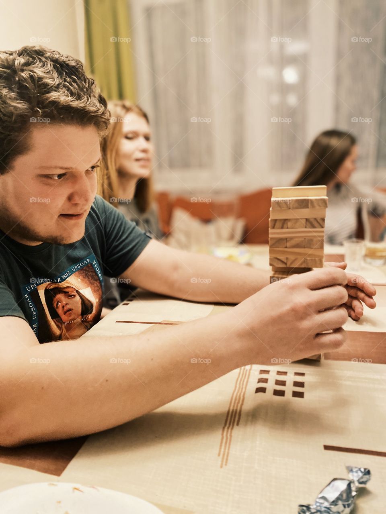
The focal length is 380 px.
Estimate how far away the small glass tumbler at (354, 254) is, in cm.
89.7
